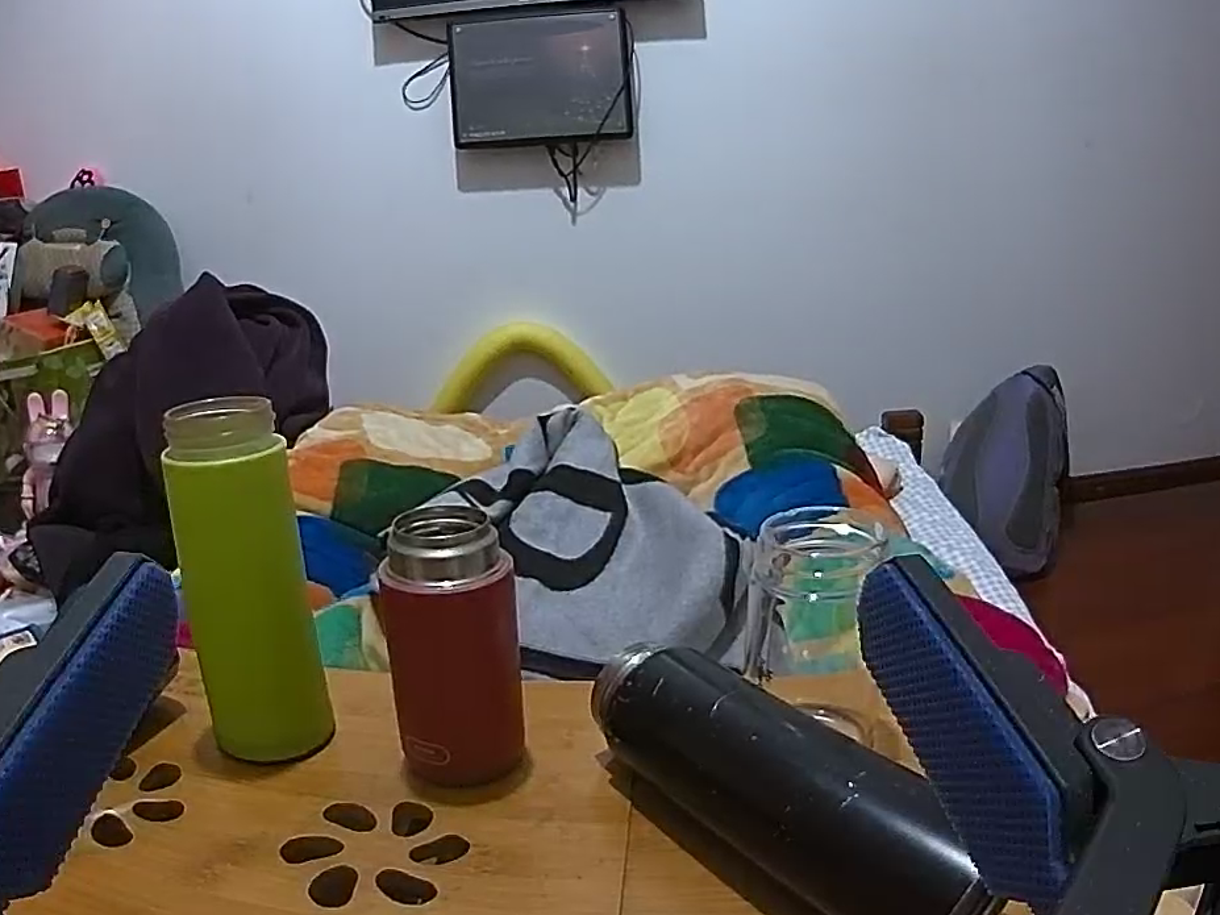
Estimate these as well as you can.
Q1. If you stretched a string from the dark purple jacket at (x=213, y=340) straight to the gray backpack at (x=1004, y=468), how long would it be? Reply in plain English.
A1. A straight line from the dark purple jacket at (x=213, y=340) to the gray backpack at (x=1004, y=468) would be 161.3 cm long.

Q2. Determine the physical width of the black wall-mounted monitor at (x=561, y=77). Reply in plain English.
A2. The black wall-mounted monitor at (x=561, y=77) has a width of 40.5 cm.

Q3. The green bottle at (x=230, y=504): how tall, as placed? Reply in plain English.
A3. The green bottle at (x=230, y=504) stands 17.7 cm high.

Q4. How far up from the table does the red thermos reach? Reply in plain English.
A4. As it sits, the red thermos is 12.7 cm tall.

